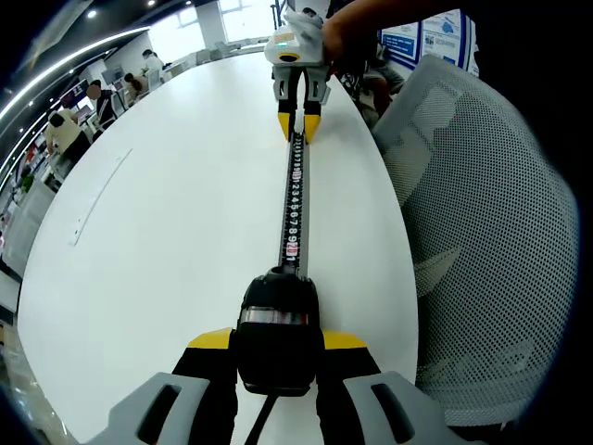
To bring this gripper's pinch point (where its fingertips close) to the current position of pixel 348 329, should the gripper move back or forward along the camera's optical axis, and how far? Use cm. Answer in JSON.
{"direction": "forward", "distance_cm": 4.1}

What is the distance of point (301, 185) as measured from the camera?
0.765 feet

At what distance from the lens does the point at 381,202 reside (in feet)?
0.715

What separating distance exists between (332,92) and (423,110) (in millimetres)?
305

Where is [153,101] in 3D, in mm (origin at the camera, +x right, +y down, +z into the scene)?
(-754, -761, 724)

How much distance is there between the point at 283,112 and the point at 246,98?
275 millimetres

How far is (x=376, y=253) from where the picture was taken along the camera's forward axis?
0.188 meters

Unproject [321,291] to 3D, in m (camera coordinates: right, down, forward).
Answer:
(0.033, 0.052, 0.177)

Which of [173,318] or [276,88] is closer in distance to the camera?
[173,318]

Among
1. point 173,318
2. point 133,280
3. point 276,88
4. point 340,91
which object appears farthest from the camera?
point 340,91

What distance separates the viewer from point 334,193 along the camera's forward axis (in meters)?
0.231

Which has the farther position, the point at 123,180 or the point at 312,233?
the point at 123,180

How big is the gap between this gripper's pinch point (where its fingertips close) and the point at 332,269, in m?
0.086

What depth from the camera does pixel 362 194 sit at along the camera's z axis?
227mm

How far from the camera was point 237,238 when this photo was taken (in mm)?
215

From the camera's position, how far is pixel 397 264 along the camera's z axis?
7.05 inches

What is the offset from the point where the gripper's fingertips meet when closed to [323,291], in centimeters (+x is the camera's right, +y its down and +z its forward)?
(3.2, -0.6, 6.1)

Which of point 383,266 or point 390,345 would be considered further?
point 383,266

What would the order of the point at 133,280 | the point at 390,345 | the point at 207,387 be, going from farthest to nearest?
the point at 133,280 > the point at 390,345 > the point at 207,387

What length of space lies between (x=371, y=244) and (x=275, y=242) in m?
0.102

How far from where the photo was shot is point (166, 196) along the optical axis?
0.887ft

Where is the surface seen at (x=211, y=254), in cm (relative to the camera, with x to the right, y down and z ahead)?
(-8.3, 2.1, 20.8)

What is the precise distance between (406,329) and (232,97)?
0.646 meters

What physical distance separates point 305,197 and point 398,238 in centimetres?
11.8

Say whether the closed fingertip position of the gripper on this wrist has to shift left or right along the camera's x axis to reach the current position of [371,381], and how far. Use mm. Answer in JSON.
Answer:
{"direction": "right", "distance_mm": 28}

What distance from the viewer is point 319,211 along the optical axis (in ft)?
0.722

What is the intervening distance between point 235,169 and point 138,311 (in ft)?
0.793
